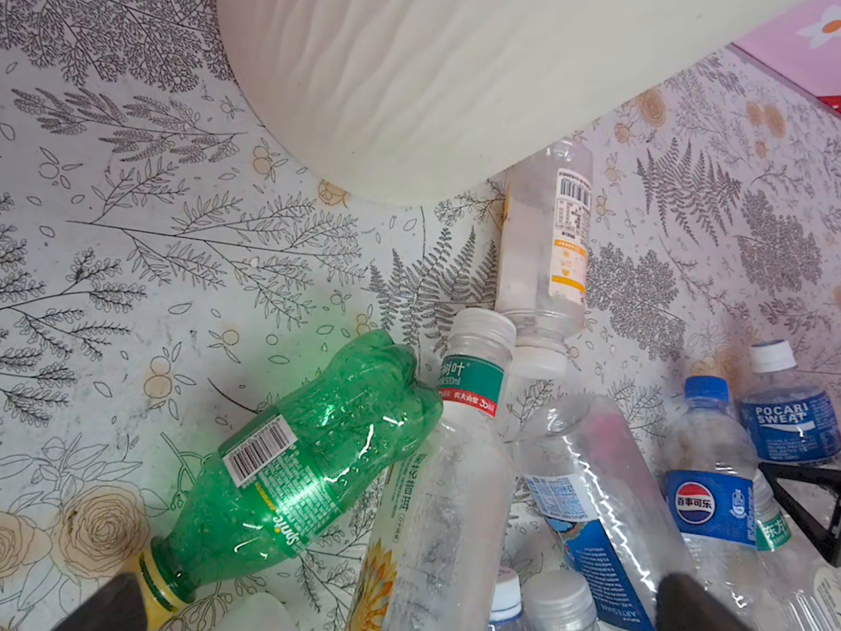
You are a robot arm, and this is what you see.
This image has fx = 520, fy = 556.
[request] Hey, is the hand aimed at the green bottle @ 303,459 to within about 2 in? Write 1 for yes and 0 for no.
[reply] 0
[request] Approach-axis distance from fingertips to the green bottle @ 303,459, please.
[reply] 4.7 in
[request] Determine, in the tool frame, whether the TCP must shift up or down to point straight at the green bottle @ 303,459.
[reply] down
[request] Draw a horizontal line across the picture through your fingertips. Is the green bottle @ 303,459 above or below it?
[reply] above
